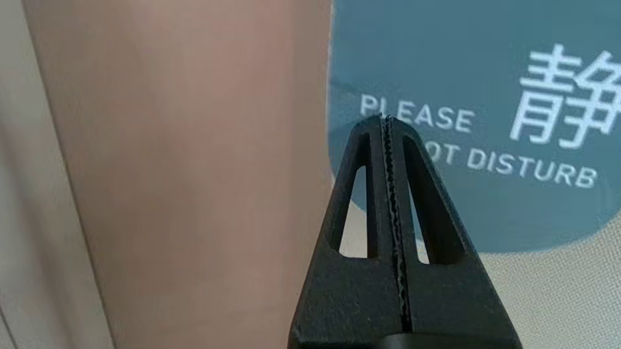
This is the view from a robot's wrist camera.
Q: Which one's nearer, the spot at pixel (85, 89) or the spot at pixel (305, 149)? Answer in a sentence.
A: Depth-wise, of the spot at pixel (85, 89) and the spot at pixel (305, 149), the nearer is the spot at pixel (305, 149).
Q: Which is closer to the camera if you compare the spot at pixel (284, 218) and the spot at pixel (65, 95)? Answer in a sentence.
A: Between the spot at pixel (284, 218) and the spot at pixel (65, 95), the lens is nearest to the spot at pixel (284, 218).
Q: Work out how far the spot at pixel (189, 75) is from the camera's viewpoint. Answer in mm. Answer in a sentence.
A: From the viewpoint of this photo, the spot at pixel (189, 75) is 311 millimetres away.
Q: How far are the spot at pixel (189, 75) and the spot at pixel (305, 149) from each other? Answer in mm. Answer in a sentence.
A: Taking depth into account, the spot at pixel (189, 75) and the spot at pixel (305, 149) are 104 millimetres apart.
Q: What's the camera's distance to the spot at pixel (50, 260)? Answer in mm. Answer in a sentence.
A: From where the picture was taken, the spot at pixel (50, 260) is about 440 millimetres away.
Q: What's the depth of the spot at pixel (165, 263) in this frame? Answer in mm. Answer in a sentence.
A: The photo places the spot at pixel (165, 263) at a depth of 433 millimetres.
